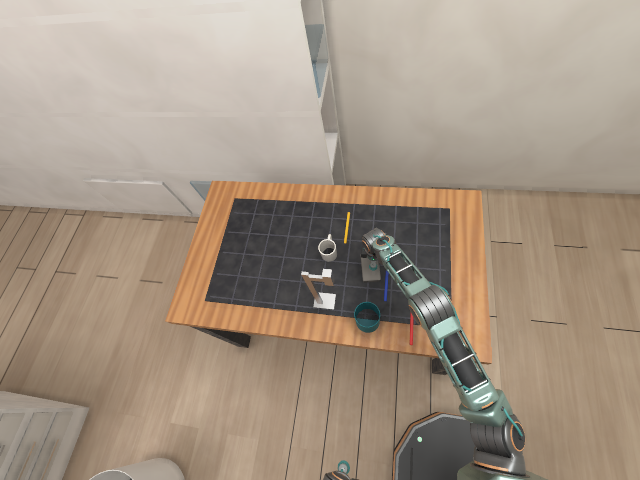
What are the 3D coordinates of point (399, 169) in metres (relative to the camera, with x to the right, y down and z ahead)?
(0.531, -0.471, 2.256)

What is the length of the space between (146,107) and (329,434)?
6.163 feet

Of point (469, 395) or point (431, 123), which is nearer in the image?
point (469, 395)

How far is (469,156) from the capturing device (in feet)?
6.720

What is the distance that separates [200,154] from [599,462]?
98.36 inches

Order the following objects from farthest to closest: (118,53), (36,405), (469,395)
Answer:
1. (36,405)
2. (118,53)
3. (469,395)

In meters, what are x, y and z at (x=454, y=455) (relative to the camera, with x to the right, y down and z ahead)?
(0.590, 0.946, 1.482)

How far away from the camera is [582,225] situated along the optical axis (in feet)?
6.899

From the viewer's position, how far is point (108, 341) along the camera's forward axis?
2.224m

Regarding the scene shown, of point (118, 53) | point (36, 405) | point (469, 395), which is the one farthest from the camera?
point (36, 405)

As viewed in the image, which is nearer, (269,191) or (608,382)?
(269,191)

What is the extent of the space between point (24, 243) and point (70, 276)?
1.978 ft

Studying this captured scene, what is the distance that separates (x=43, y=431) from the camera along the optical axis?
69.64 inches

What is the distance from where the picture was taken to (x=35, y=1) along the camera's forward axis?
1166mm

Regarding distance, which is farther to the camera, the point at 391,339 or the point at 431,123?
the point at 431,123

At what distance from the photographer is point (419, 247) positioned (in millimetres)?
1360

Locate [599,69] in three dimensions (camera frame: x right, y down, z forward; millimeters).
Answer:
(1202, -733, 1453)

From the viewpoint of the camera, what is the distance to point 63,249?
102.71 inches

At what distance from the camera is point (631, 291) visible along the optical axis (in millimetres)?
1899

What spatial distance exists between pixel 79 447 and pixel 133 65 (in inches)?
82.86

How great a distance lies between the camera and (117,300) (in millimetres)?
2347

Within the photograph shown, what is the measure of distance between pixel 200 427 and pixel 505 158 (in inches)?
93.28

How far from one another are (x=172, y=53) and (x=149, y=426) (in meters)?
1.960
